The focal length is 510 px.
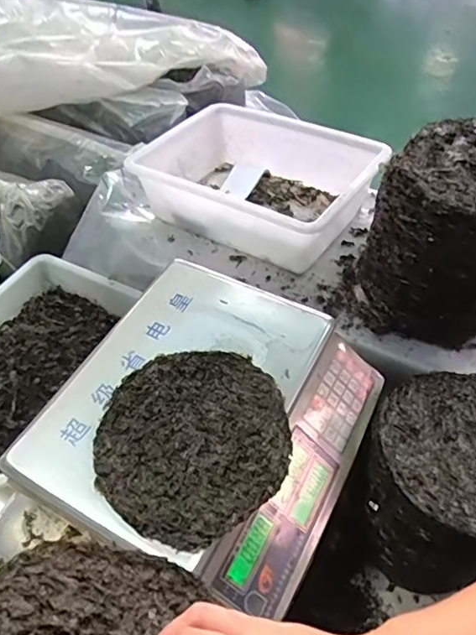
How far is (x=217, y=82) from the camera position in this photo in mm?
1275

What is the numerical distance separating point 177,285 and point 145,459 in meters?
0.231

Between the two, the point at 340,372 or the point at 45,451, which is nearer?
the point at 45,451

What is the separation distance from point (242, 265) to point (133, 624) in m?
0.576

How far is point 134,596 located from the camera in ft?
1.081

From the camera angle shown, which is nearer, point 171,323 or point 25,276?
point 171,323

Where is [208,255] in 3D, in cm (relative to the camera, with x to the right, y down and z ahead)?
(-4.8, -10.2, 83.5)

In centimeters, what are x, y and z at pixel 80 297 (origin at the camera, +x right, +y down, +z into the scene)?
(-29.5, -3.8, 95.4)

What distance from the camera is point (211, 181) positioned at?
999 mm

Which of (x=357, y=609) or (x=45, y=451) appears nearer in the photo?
(x=45, y=451)

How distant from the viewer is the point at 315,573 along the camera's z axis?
0.650m

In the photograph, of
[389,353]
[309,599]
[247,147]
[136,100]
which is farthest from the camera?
[136,100]

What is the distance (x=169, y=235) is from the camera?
2.876ft

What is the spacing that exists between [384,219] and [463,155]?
114 mm

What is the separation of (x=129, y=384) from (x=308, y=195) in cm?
54.9

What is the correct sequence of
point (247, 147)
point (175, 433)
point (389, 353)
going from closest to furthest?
point (175, 433)
point (389, 353)
point (247, 147)

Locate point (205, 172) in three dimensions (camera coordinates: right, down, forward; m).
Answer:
(-0.064, -0.286, 1.004)

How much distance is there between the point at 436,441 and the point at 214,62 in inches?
46.04

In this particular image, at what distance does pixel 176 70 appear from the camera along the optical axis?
1327 millimetres

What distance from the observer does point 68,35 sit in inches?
54.99

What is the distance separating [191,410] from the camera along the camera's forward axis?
1.724ft

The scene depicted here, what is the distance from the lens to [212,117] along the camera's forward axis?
994 millimetres

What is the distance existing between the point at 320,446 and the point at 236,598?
6.90 inches
